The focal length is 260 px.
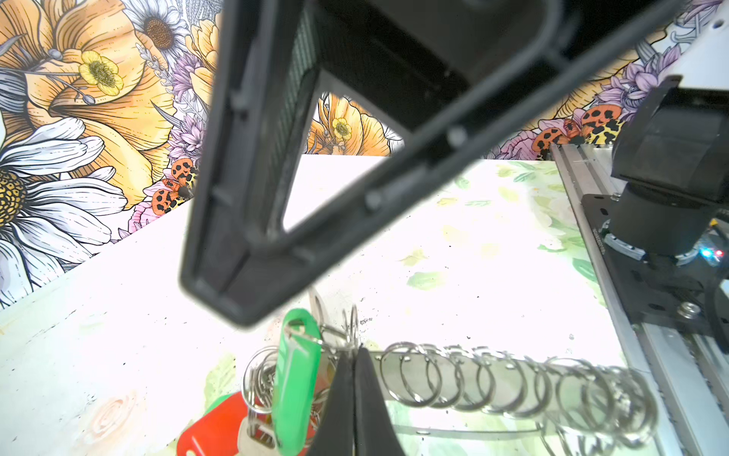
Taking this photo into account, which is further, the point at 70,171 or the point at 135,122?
the point at 135,122

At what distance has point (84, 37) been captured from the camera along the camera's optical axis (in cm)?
43.1

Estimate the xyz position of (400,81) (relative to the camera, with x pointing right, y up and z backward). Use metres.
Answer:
(0.014, 0.038, -0.077)

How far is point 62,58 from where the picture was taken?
41.2 centimetres

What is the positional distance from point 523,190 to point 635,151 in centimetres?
19.0

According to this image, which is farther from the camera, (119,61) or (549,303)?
(119,61)

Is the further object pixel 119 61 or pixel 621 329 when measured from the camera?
pixel 119 61

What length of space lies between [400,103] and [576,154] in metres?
0.564

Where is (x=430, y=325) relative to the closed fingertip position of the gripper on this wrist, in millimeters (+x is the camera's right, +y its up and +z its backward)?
(73, -44, -151)

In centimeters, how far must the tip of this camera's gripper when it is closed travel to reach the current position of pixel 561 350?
21.3

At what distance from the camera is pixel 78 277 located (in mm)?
399

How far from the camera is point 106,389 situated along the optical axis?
9.56 inches

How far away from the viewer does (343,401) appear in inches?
2.73

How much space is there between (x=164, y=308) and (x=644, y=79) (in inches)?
31.19

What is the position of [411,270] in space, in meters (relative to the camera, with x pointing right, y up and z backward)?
(0.067, -0.057, -0.305)

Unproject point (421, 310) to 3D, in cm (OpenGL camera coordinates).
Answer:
(6.7, -8.7, -26.0)

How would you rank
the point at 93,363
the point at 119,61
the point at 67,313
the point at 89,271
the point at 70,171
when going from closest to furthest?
1. the point at 93,363
2. the point at 67,313
3. the point at 89,271
4. the point at 70,171
5. the point at 119,61

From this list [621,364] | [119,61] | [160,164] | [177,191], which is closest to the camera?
[621,364]

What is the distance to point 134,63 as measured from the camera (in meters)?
0.495

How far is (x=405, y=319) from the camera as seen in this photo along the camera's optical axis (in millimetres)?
255

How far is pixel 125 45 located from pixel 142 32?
0.045m

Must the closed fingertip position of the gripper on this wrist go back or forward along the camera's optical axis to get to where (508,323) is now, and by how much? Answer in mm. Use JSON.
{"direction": "forward", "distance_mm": 141}

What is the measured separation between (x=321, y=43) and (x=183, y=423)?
0.277m

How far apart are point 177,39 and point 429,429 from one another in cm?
76.5

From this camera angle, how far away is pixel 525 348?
8.50 inches

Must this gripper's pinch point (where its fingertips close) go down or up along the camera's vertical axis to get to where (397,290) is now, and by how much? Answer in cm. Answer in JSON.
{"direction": "down", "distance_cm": 2.3}

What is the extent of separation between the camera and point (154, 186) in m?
0.550
